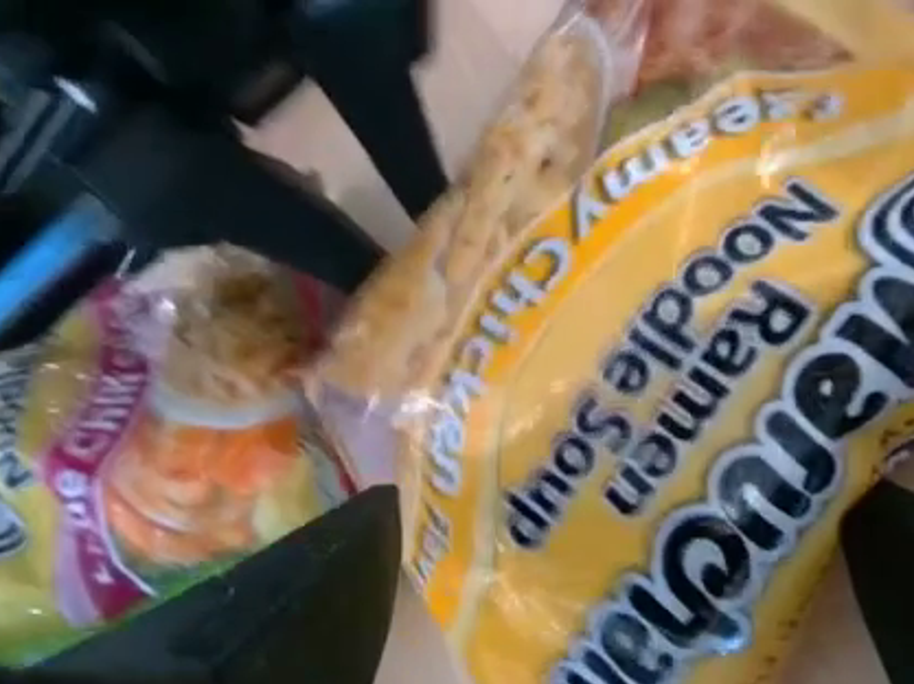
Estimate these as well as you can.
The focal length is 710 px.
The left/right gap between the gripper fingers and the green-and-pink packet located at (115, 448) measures 11.0cm to the left.
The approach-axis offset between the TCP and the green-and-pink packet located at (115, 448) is 5.1cm.
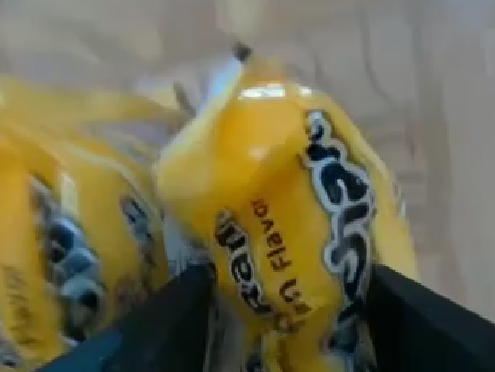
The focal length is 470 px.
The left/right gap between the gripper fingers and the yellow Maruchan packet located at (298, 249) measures 0.1cm to the right.
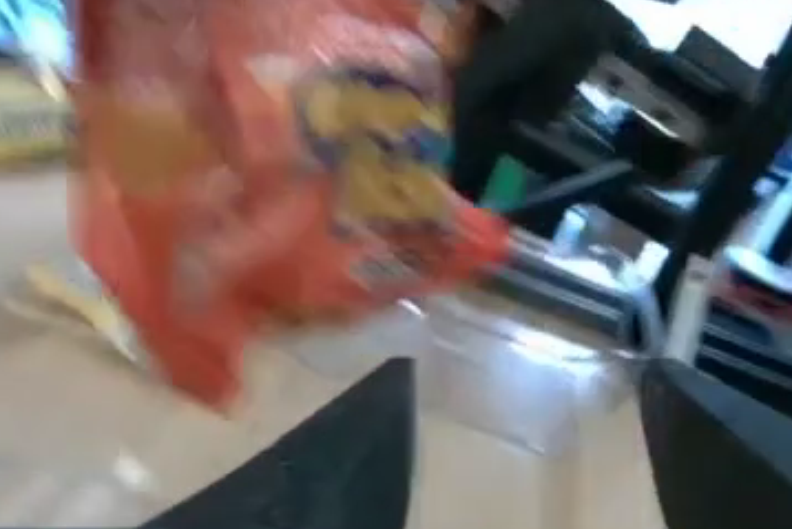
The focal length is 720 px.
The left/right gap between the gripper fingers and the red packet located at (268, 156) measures 5.5cm to the left.
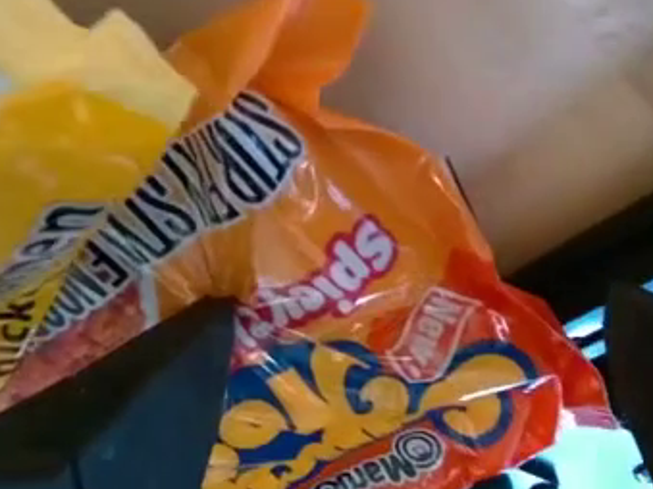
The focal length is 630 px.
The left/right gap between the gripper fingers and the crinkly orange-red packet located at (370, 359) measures 0.7cm to the left.
